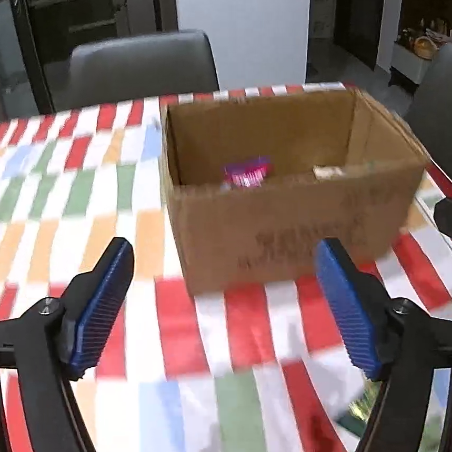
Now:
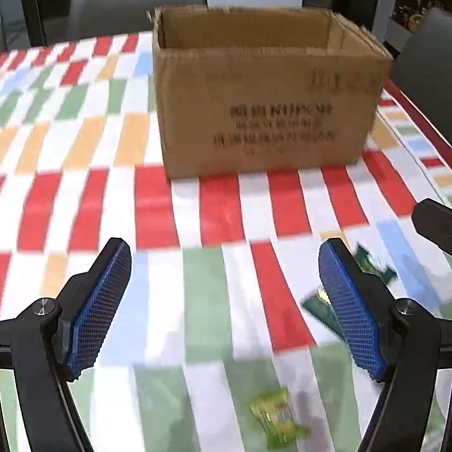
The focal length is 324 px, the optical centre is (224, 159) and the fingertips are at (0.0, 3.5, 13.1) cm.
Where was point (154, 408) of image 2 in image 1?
out of view
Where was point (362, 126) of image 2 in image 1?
[396, 223]
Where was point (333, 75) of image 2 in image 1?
[368, 191]
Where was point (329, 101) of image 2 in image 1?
[363, 213]
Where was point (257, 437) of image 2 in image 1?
out of view
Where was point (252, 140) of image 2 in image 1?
[279, 259]
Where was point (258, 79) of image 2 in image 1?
[286, 207]
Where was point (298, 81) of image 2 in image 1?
[329, 202]
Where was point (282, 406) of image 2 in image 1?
out of view
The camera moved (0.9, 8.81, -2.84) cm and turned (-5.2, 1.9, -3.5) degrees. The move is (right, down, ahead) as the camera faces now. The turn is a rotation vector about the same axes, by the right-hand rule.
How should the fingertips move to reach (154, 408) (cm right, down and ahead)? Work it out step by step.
Same point in image 1: out of view, so can't triangulate
Depth by eye: about 18.2 cm
Right of the camera: about -5.2 cm
Down from the camera: about 18.3 cm
Offset = (right, down, depth) - fingertips = (-5.2, 18.3, 18.2) - (0.0, 3.5, 13.1) = (-5.2, 14.8, 5.1) cm
Would closing now pinch that exact spot? no
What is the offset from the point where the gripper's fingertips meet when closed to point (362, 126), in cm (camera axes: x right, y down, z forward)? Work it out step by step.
Same point in image 1: (396, 223)
Lens distortion: too large to triangulate
Depth by eye: about 33.1 cm
Right of the camera: about 15.1 cm
Down from the camera: about -3.6 cm
Offset = (right, down, depth) - fingertips = (15.1, -3.6, 33.1) - (0.0, 3.5, 13.1) = (15.1, -7.1, 20.0) cm
Would closing now pinch that exact spot? no
